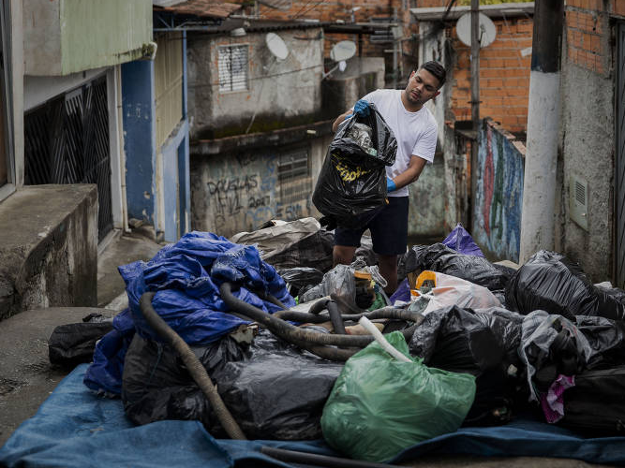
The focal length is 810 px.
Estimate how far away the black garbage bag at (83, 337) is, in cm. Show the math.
Endpoints: (48, 352), (112, 327)
Real size ≈ 34.9 cm
Size in the image = √((112 - 48)² + (352 - 327)²) = 69 px
Distance from the camera = focal length × real size / size in the image = 810 × 34.9 / 69 = 409.7 cm
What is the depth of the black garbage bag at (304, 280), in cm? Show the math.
Endpoints: (279, 274), (324, 274)
Real size ≈ 31.0 cm
Size in the image = 324 - 279 = 45 px
Distance from the camera = focal length × real size / size in the image = 810 × 31.0 / 45 = 558.0 cm
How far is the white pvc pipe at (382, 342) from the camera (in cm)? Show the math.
Endpoints: (361, 317), (410, 362)
Real size ≈ 27.3 cm
Size in the image = √((410 - 361)² + (362 - 317)²) = 67 px
Distance from the camera = focal length × real size / size in the image = 810 × 27.3 / 67 = 330.0 cm
